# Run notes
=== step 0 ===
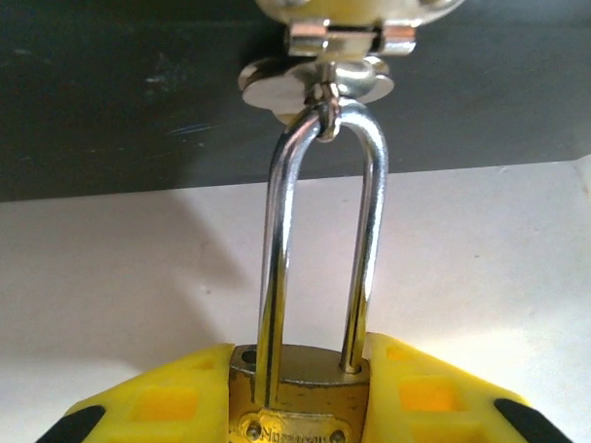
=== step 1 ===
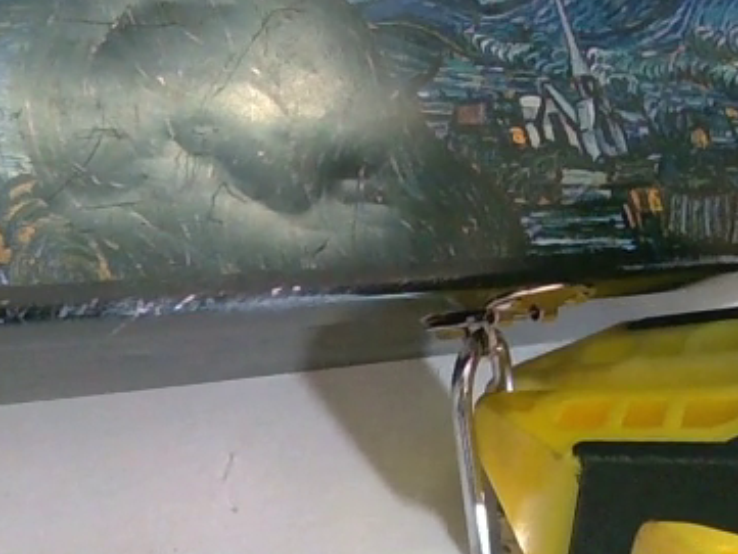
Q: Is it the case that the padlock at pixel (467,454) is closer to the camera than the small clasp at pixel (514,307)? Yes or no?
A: no
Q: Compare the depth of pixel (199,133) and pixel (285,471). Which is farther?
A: pixel (285,471)
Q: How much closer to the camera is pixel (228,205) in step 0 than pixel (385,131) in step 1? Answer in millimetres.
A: 22 mm
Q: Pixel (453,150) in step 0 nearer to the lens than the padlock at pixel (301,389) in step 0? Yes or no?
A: no
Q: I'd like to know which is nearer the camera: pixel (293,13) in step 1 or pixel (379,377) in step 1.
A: pixel (293,13) in step 1
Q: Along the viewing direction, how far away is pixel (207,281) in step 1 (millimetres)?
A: 109 mm
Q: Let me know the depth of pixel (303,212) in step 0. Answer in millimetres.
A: 114 mm
